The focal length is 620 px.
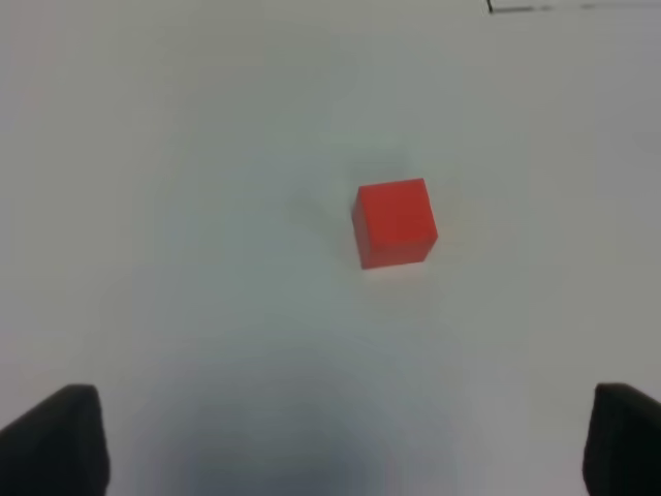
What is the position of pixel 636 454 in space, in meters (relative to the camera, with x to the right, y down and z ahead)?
(0.050, 0.034, 0.106)

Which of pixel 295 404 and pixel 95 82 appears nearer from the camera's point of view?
pixel 295 404

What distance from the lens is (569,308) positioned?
38.6 centimetres

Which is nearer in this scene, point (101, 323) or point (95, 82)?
point (101, 323)

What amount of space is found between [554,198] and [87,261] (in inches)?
11.85

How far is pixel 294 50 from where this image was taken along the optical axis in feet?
1.516

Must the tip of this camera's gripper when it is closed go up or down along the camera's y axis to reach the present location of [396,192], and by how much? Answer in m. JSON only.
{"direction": "up", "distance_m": 0.065}

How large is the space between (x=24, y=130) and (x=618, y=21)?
439mm

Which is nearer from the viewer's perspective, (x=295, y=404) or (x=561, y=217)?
(x=295, y=404)

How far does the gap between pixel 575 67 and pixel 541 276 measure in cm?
17.2

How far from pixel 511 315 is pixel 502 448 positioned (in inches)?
3.10

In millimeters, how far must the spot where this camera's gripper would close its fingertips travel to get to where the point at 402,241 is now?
235

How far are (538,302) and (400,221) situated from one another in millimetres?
104

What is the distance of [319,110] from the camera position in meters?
0.440

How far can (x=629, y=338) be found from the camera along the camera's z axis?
0.380 metres

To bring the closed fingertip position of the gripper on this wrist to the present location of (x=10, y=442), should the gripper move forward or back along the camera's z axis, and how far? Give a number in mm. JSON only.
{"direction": "back", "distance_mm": 30}

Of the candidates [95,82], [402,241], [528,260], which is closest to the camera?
[402,241]

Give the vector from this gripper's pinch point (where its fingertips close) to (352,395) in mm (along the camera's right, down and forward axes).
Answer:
(6, 52, 236)

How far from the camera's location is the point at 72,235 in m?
0.393

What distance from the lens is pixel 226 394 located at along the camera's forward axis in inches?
14.04

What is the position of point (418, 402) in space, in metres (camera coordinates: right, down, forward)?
(0.047, 0.086, 0.359)

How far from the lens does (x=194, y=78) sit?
0.448 meters

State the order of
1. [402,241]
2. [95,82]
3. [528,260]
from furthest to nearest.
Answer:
[95,82], [528,260], [402,241]

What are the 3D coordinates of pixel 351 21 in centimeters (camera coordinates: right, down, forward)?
(1.2, -17.4, 47.5)

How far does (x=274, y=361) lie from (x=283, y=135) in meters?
0.157

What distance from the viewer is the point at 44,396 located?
0.352m

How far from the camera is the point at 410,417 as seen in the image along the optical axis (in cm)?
35.6
